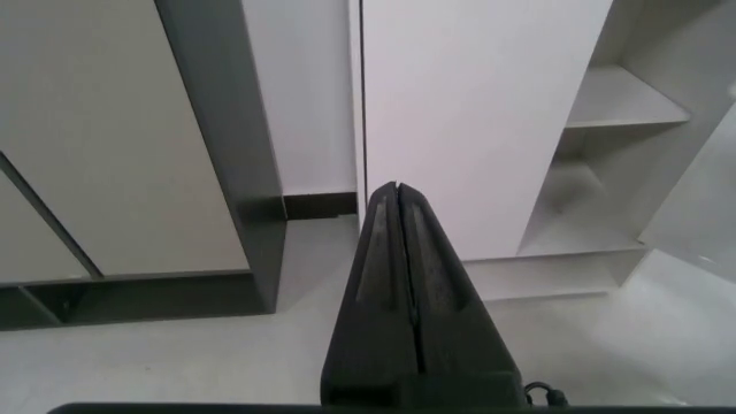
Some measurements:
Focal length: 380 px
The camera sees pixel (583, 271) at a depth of 24.4in.
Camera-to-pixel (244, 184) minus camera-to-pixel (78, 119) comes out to 4.7in.
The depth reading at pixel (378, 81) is 13.6in.
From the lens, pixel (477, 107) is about 14.5in away.
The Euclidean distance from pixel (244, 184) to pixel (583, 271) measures 21.6in.
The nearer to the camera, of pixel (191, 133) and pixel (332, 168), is pixel (191, 133).
